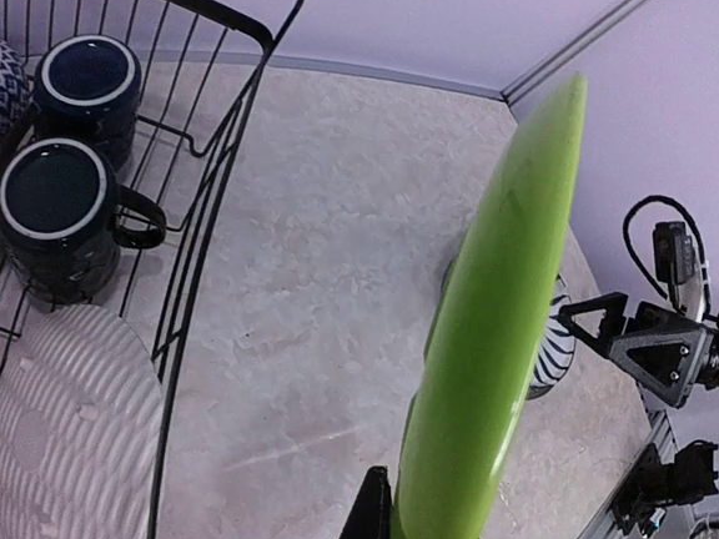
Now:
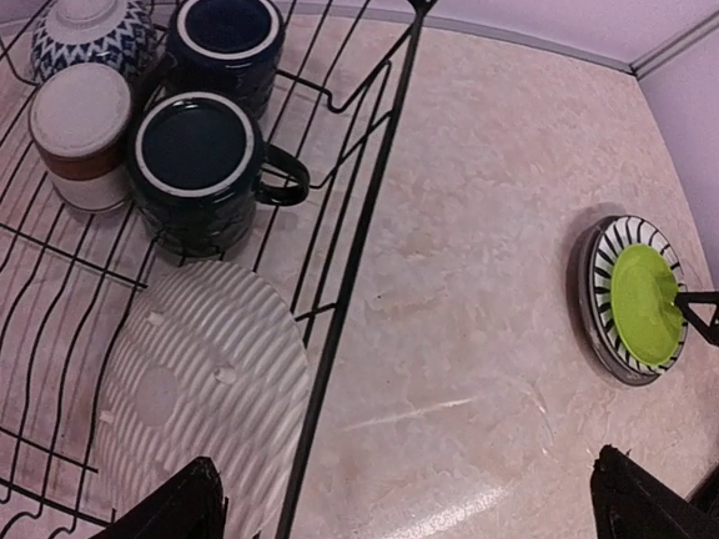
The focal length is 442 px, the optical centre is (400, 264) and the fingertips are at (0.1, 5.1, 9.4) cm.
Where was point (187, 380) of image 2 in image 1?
[55, 421]
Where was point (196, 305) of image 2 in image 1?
[61, 347]
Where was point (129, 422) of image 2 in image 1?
[9, 467]
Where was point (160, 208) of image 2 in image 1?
[24, 254]
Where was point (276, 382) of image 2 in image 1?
[134, 415]
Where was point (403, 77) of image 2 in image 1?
[244, 115]
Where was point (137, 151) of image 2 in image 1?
[2, 197]
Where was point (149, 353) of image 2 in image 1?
[22, 398]
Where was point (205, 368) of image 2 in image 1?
[70, 408]
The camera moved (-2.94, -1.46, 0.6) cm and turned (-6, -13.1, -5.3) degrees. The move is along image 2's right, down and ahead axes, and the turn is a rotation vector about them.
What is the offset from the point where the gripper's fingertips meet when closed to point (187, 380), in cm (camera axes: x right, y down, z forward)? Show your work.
Same point in image 1: (55, 421)
Lens distortion: too large to triangulate
Depth ≈ 20.8 cm
Right of the camera ≈ -11.2 cm
Down from the camera ≈ 6.1 cm
From the fingertips = (right, down, depth) − fingertips = (-11.2, 6.1, 20.8) − (0.1, 5.1, 9.4) = (-11.3, 1.0, 11.4) cm
Between the fingers? no
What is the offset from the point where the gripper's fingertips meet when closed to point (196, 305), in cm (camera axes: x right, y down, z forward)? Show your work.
Same point in image 1: (61, 347)
Lens distortion: too large to triangulate
Depth ≈ 23.4 cm
Right of the camera ≈ -11.7 cm
Down from the camera ≈ 2.3 cm
From the fingertips = (right, down, depth) − fingertips = (-11.7, 2.3, 23.4) − (0.1, 5.1, 9.4) = (-11.8, -2.8, 14.0) cm
Between the fingers? no
